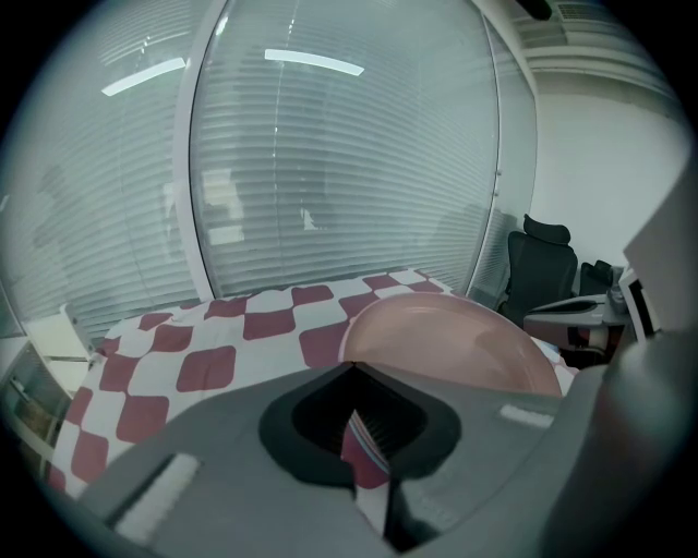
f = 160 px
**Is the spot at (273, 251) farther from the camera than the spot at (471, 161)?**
no

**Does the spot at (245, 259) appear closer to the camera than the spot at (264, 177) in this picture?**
no

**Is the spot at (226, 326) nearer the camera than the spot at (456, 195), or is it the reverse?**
the spot at (226, 326)

